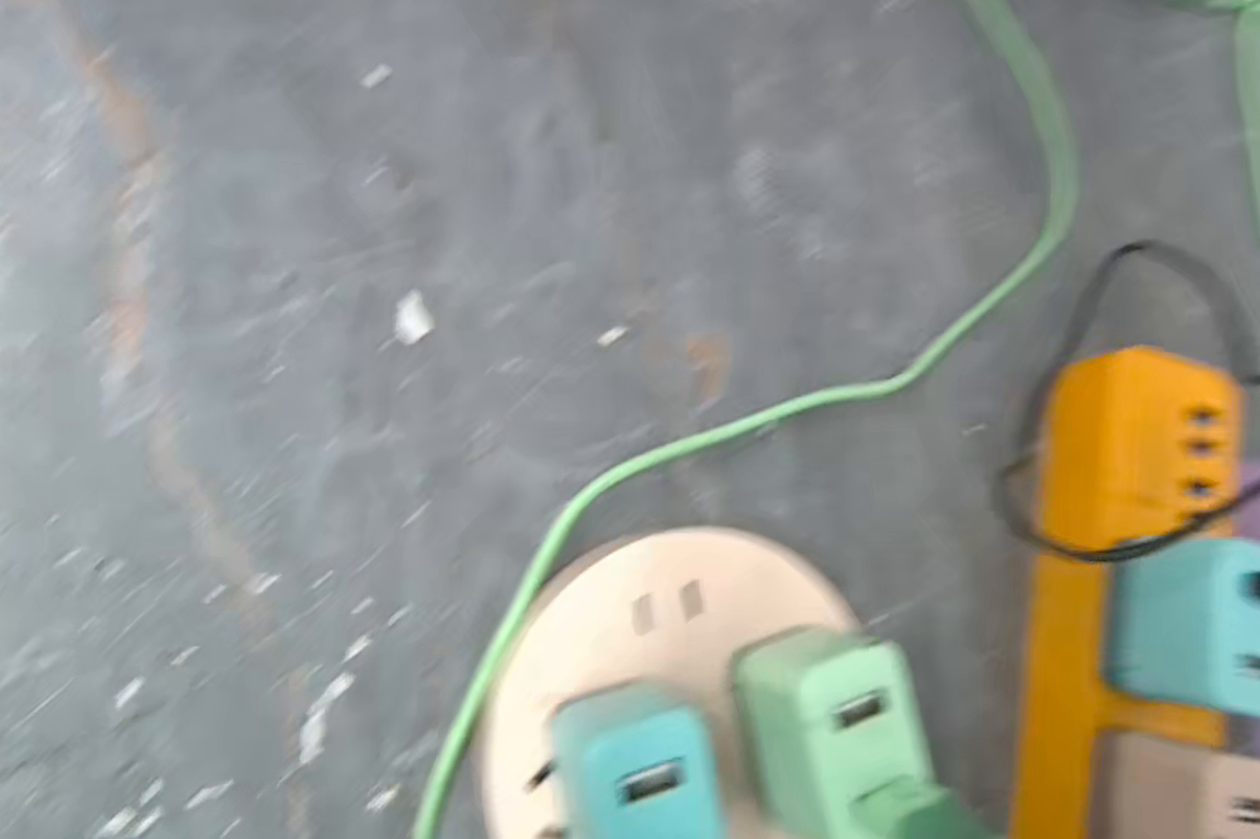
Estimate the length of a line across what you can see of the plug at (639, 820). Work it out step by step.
Actual size ≈ 2.9 cm
Edge pixels: (570, 836), (720, 802)
Apparent size = √((720 - 570)² + (836 - 802)²) = 154 px
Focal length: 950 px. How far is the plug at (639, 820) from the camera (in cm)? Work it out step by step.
Depth = focal length × actual size / apparent size = 950 × 2.9 / 154 = 17.9 cm
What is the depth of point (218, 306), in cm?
24.1
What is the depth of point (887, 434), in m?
0.299
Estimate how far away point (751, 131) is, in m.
0.301
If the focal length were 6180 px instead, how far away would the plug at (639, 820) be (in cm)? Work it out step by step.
Depth = focal length × actual size / apparent size = 6180 × 2.9 / 154 = 116.4 cm
